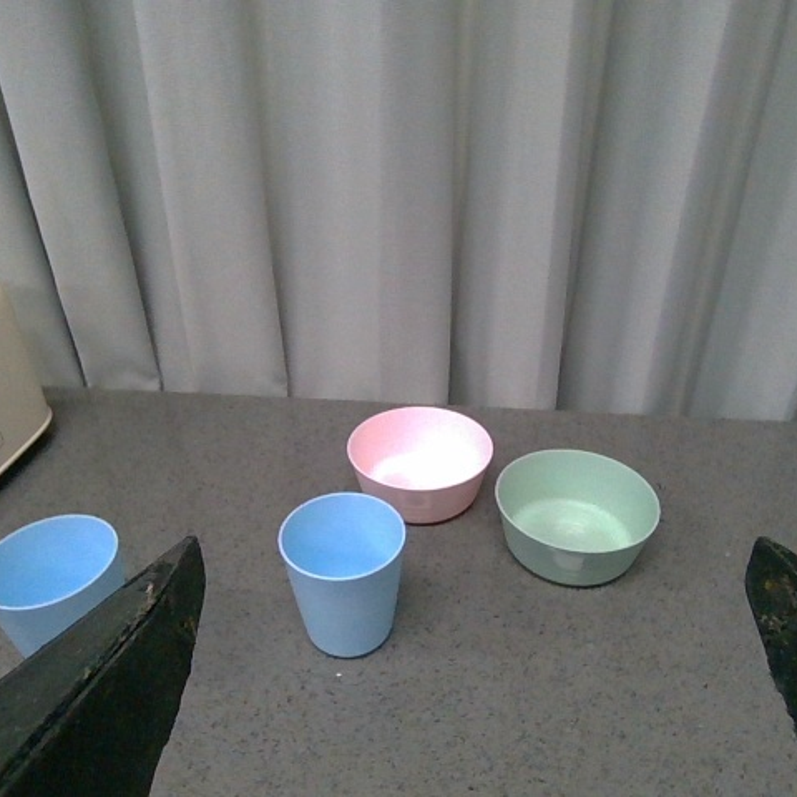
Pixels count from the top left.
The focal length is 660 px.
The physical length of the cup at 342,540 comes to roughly 0.102 m.
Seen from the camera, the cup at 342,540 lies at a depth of 0.448 m.
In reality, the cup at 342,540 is 0.064 m wide.
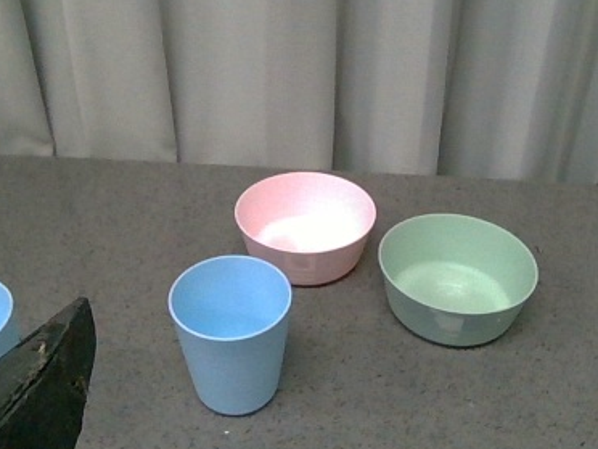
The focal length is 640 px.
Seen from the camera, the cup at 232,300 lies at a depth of 0.448 m.
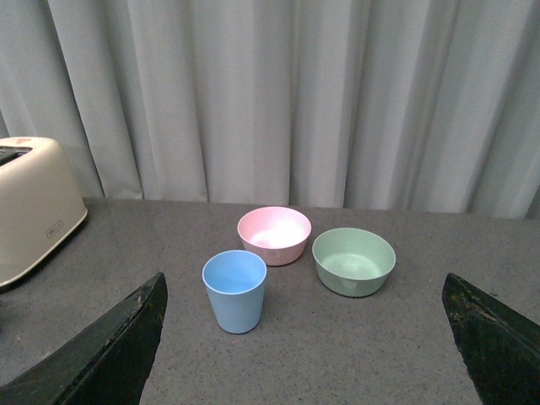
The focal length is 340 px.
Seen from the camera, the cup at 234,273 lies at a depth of 0.450 m.
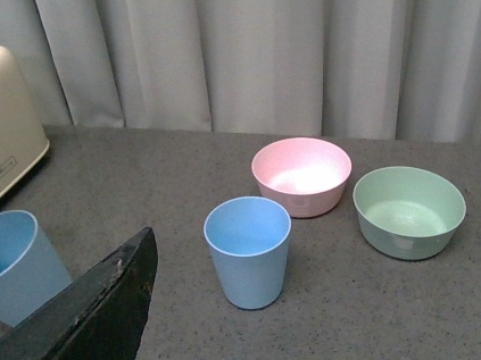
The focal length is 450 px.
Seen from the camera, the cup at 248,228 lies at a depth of 0.446 m.
